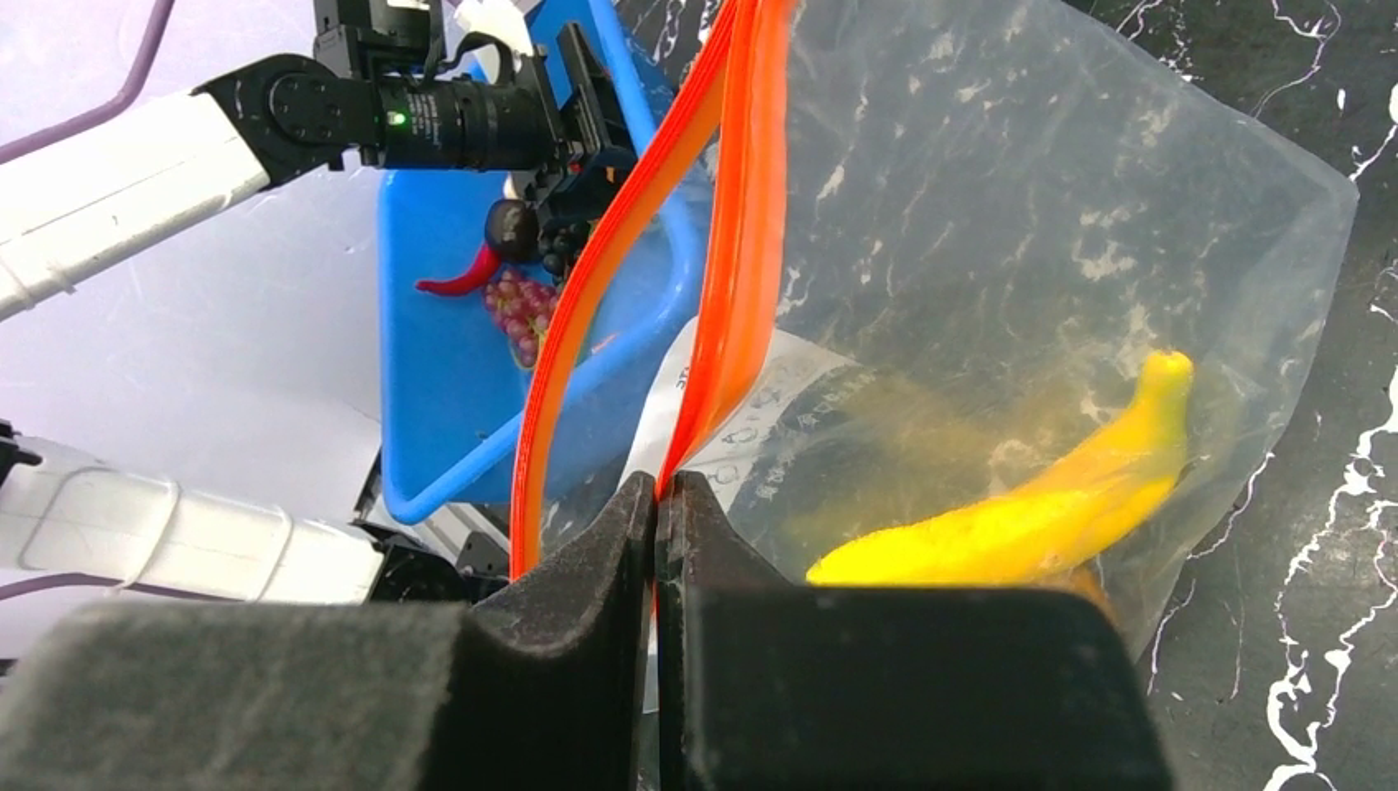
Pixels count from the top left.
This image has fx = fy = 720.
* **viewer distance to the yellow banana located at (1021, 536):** 11.2 in.
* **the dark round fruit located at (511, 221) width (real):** 2.0 in.
